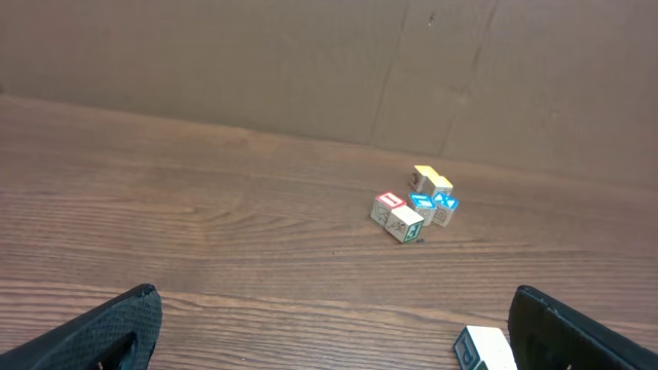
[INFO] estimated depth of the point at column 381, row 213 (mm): 416
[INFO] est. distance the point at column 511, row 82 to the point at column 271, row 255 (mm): 524
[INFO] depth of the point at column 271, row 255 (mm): 340
